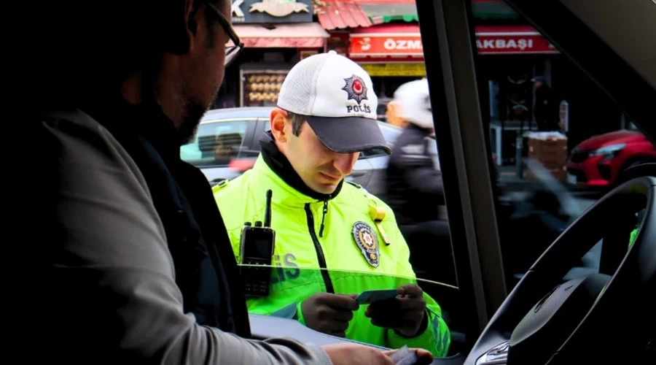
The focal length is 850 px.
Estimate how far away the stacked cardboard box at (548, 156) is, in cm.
257.2
